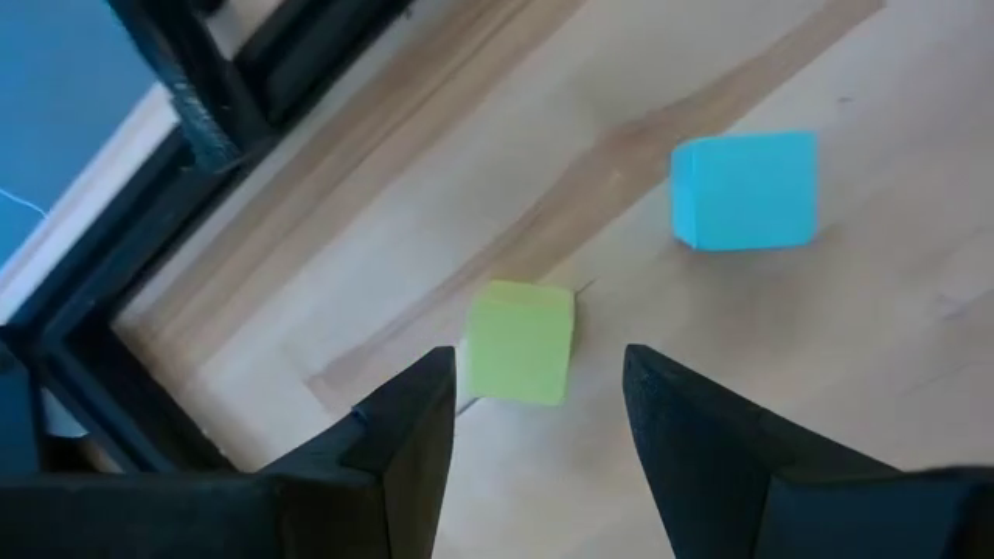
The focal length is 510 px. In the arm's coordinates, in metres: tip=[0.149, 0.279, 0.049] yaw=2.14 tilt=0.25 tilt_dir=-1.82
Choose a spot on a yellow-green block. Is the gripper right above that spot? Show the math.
Yellow-green block: pixel (519, 325)
Where the gripper would land: (557, 332)
Error right in the picture ≈ -0.011 m
Error up in the picture ≈ 0.002 m
Picture right, in the arm's axes = (cos(yaw), sin(yaw)) = (cos(2.14), sin(2.14)) = (-0.539, 0.842)
Picture up, in the arm's axes = (-sin(yaw), cos(yaw)) = (-0.842, -0.539)
Move = error right × picture right + error up × picture up = -0.011 × (-0.539, 0.842) + 0.002 × (-0.842, -0.539) = (0.004, -0.010) m
Target = tip + move = (0.149, 0.279) + (0.004, -0.010) = (0.153, 0.269) m
Distance to move = √(0.004² + (-0.010)²) = 0.011 m
Lined up (within 0.02 m)? 0.011 < 0.02, so yes
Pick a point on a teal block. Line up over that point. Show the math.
Teal block: pixel (743, 180)
Where the gripper would land: (557, 332)
Error right in the picture ≈ 0.046 m
Error up in the picture ≈ 0.042 m
Picture right, in the arm's axes = (cos(yaw), sin(yaw)) = (cos(2.14), sin(2.14)) = (-0.539, 0.842)
Picture up, in the arm's axes = (-sin(yaw), cos(yaw)) = (-0.842, -0.539)
Move = error right × picture right + error up × picture up = 0.046 × (-0.539, 0.842) + 0.042 × (-0.842, -0.539) = (-0.060, 0.016) m
Target = tip + move = (0.149, 0.279) + (-0.060, 0.016) = (0.089, 0.295) m
Distance to move = √((-0.060)² + 0.016²) = 0.062 m
Lined up already (within 0.02 m)? 0.062 ≥ 0.02, so no
